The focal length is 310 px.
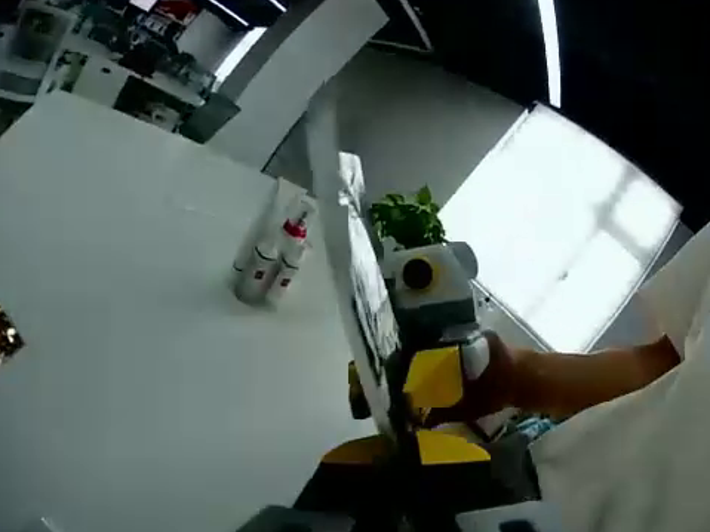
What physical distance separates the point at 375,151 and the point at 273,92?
129.8 cm

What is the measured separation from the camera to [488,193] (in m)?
2.60

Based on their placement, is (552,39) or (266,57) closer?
(552,39)

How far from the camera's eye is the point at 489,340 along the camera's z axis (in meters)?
0.23

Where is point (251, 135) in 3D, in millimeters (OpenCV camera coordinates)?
(-1125, -1370, 2970)

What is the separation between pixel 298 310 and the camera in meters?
0.56

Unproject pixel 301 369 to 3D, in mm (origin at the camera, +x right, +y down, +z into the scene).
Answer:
(-78, 143, 417)

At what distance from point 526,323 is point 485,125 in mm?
1972

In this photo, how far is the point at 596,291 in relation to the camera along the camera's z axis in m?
1.99

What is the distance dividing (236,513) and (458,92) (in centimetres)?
364.6

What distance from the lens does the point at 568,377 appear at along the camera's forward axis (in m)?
0.26

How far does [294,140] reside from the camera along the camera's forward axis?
374.5cm

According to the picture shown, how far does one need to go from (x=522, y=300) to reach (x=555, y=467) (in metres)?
2.46

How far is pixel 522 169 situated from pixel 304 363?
9.048 ft

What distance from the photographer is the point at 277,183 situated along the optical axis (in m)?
0.43

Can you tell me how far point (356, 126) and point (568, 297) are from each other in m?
2.90

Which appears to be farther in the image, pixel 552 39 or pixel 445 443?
pixel 552 39

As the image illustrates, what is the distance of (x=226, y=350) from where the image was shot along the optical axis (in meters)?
0.35

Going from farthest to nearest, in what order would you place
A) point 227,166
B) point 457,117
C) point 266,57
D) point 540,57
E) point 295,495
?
point 457,117 → point 266,57 → point 540,57 → point 227,166 → point 295,495

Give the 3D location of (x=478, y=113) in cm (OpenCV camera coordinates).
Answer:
(120.4, -160.6, 276.5)

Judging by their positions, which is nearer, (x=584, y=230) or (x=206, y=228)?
(x=206, y=228)

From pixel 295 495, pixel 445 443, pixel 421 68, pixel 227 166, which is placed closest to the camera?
pixel 445 443

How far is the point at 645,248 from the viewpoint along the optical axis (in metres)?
1.77
